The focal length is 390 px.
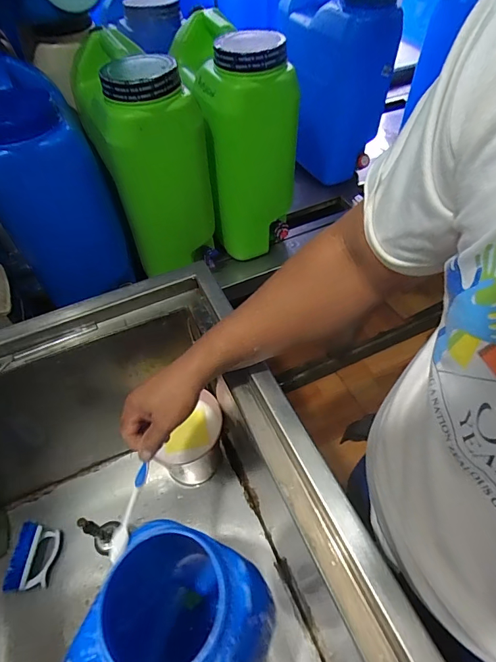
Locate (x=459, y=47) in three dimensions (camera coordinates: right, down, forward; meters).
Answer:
(0.122, -0.164, 0.226)

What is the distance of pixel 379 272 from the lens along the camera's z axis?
383 mm

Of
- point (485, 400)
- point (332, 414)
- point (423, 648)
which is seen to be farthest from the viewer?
point (332, 414)

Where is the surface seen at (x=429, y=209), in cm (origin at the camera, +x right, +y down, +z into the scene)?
(12.3, -8.2, 26.5)

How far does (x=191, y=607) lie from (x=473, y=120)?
759mm

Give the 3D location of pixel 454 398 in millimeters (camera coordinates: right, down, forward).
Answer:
(145, 47, 274)

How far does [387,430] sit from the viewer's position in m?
0.357

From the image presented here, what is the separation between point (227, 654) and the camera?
34.3cm

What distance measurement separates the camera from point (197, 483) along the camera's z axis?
827mm

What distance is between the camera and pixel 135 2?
0.915 m

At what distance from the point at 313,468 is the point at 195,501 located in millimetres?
474

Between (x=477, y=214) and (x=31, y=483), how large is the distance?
933 millimetres

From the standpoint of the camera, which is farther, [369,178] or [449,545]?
[369,178]

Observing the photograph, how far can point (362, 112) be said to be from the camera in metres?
1.040

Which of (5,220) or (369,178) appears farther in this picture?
(5,220)

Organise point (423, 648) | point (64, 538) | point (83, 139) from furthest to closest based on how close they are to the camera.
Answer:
1. point (64, 538)
2. point (83, 139)
3. point (423, 648)

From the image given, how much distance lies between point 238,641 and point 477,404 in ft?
0.972

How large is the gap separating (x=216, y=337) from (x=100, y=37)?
0.647 m

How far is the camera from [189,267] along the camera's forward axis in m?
0.596

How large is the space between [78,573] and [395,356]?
4.171 ft

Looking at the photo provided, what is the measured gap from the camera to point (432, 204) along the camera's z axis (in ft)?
0.859

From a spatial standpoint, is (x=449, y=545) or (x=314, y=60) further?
(x=314, y=60)

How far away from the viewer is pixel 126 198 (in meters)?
0.742
